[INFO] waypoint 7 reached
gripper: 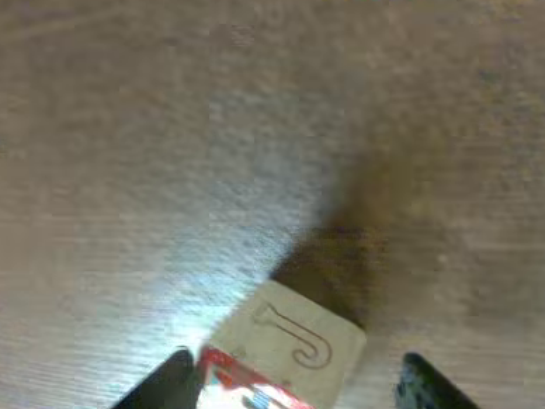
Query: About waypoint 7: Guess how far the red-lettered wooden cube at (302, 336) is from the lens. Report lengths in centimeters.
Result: ~10.3 cm.
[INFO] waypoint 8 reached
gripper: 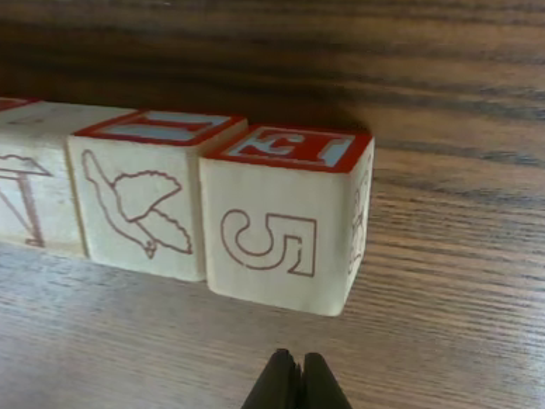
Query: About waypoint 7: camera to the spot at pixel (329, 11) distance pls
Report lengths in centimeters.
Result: ~9.3 cm.
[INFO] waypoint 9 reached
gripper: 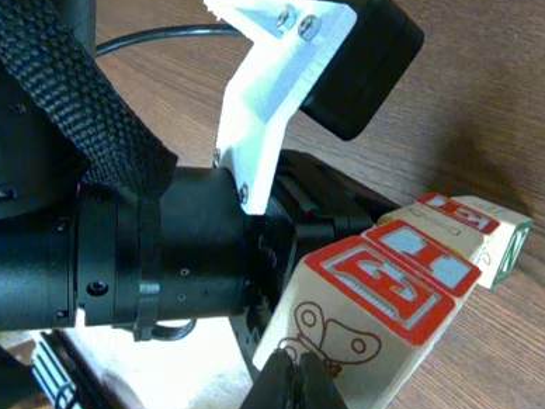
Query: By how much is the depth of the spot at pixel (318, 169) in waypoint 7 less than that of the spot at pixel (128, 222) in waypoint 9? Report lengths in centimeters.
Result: 4.1 cm.
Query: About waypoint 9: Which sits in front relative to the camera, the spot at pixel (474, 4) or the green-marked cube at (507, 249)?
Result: The green-marked cube at (507, 249).
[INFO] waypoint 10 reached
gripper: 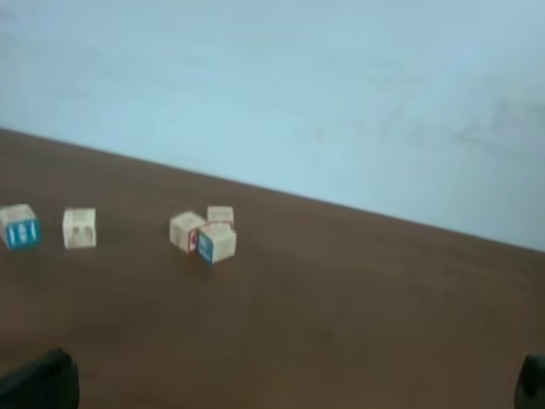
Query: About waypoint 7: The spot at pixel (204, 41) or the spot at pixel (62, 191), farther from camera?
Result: The spot at pixel (62, 191).
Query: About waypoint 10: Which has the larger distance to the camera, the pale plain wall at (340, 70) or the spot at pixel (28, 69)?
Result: The spot at pixel (28, 69).
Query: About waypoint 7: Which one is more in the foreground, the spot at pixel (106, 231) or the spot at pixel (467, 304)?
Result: The spot at pixel (467, 304).
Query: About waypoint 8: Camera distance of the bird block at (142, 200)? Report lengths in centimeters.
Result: ~9.4 cm.
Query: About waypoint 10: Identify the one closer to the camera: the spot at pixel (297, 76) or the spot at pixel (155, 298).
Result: The spot at pixel (155, 298).
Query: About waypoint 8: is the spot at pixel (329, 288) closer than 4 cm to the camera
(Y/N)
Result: N.
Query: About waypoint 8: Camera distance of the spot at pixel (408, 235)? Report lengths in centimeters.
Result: ~11.0 cm.
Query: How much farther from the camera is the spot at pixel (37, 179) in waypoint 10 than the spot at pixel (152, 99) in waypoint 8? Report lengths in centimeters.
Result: 49.0 cm.
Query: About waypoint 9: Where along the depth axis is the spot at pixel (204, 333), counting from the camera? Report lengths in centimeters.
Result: ~36.3 cm.
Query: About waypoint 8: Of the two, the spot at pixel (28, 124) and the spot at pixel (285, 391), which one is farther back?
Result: The spot at pixel (28, 124).
